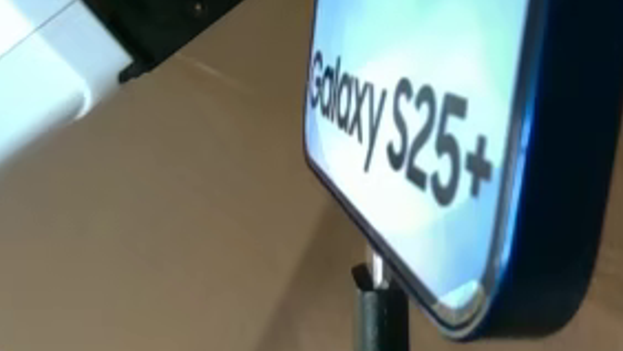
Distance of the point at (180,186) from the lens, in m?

roughly 0.870 meters

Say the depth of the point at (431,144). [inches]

roughly 2.5 inches

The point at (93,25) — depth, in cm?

roughly 21.4 centimeters

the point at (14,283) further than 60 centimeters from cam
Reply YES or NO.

YES

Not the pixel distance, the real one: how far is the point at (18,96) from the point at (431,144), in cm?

roughly 18.4 centimeters

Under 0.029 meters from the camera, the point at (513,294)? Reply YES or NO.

NO

